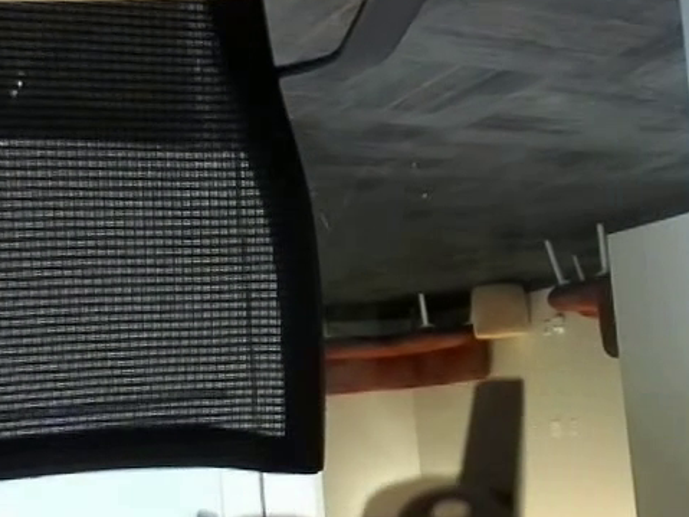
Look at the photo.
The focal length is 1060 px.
Which object lies further away from the lens, the spot at x=551, y=172 or the spot at x=472, y=136? Tell me briefly.
It would be the spot at x=551, y=172.

Which object lies further away from the lens, the spot at x=658, y=22 or the spot at x=574, y=442? Tell me briefly.
It would be the spot at x=574, y=442.

Which object lies further away from the lens, the spot at x=367, y=94 or the spot at x=436, y=170? Tell me briefly.
It would be the spot at x=436, y=170.

Depth reading at the spot at x=596, y=223, in centimetres? A rough figure will do. Tell me briefly.
The spot at x=596, y=223 sits about 549 centimeters away.

Estimate how far the spot at x=658, y=22 lies from the spot at x=574, y=442 in the physical scene. Give it in centimetres. A rough figure will do. Tell me briefly.
Close to 363 centimeters.

The spot at x=472, y=136 from the spot at x=367, y=94, distance, in centimetres? A rough figure will do. Tell me briefly.
About 64 centimeters.

